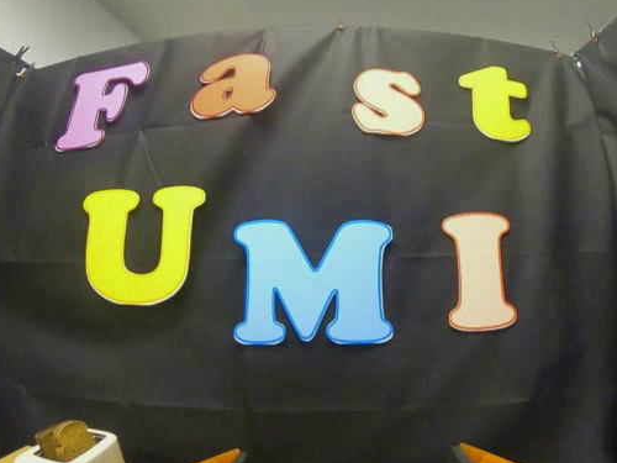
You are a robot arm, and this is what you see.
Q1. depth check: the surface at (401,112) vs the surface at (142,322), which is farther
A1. the surface at (401,112)

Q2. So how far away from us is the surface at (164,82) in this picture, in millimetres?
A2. ~1039 millimetres

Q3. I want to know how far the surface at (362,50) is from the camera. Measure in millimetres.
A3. ~1104 millimetres

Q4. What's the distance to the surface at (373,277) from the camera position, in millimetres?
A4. ~836 millimetres

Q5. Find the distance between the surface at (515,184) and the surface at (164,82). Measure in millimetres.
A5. ~1015 millimetres

